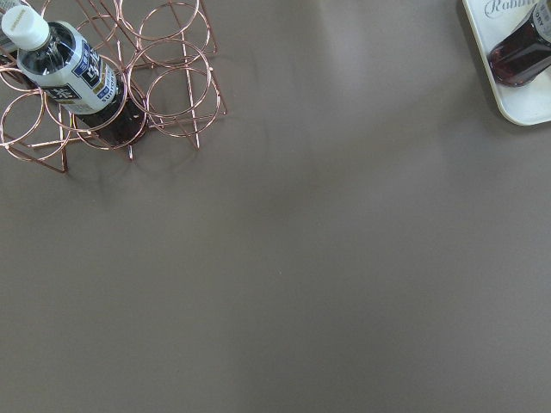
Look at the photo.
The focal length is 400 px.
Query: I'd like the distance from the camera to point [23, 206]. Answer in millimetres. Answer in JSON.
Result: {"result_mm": 510}
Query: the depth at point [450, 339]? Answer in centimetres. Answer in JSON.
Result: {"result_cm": 47.5}
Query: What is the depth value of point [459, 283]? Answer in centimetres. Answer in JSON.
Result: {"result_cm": 48.5}
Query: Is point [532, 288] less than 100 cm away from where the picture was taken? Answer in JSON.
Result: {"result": true}
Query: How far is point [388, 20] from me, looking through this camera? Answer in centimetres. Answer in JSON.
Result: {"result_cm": 54.1}
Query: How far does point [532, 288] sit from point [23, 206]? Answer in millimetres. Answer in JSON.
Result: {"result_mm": 641}
